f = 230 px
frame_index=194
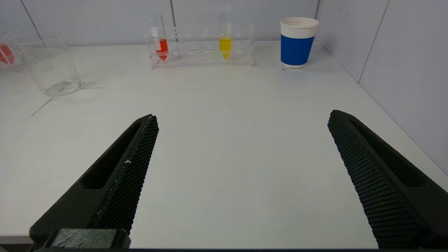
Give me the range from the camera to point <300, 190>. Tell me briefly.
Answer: Somewhere near 252 mm.
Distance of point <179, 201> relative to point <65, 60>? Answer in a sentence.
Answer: It's about 369 mm.
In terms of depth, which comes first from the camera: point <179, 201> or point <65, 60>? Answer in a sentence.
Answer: Point <179, 201> is closest.
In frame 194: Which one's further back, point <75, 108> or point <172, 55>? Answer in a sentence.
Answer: Point <172, 55> lies farther out.
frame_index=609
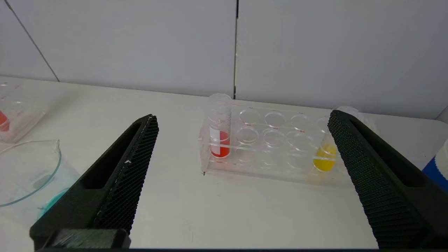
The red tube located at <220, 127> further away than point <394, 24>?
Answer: no
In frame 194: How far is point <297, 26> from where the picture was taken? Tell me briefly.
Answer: Maybe 441 mm.
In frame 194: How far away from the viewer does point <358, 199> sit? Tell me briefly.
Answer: Depth: 240 mm.
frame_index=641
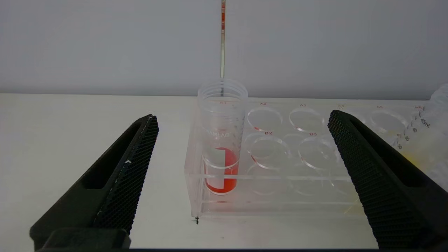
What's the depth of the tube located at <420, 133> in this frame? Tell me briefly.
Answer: 159 mm or so.
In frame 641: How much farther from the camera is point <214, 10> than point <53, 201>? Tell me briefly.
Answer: 45 mm farther.
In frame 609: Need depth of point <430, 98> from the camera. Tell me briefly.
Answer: About 415 mm.
